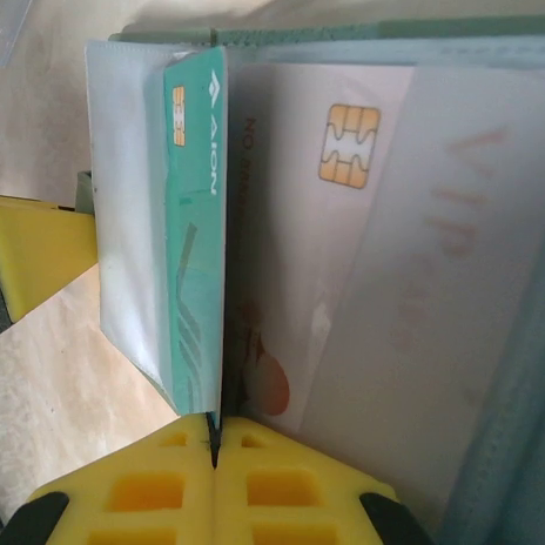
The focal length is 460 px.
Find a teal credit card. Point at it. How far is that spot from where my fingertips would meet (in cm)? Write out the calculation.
Where the fingertips would meet: at (217, 442), depth ≈ 9.3 cm
Teal credit card: at (196, 80), depth ≈ 7.9 cm
Ahead = object depth - fingertip depth = 7.9 - 9.3 = -1.4 cm
Right of the fingertips ≈ -0.4 cm
Down from the fingertips ≈ -6.7 cm
Distance = √(ahead² + right² + down²) = √((-1.4)² + (-0.4)² + (-6.7)²) = 6.9 cm
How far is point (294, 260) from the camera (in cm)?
8.5
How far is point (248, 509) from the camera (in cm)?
5.9
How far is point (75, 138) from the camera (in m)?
0.185
